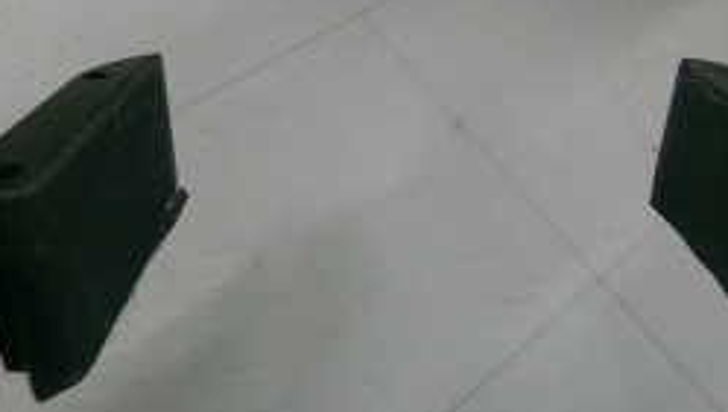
Pixel [521, 366] and pixel [346, 21]: which one is nearer to the camera? Pretty sure it's pixel [521, 366].
Please tell me the depth of pixel [630, 243] as seen from the camera. Roughly is fine. About 6 in from the camera.
Roughly how far is pixel [352, 92] from pixel [346, 21] in the actual scene? Roughly is fine. Just about 1 in.
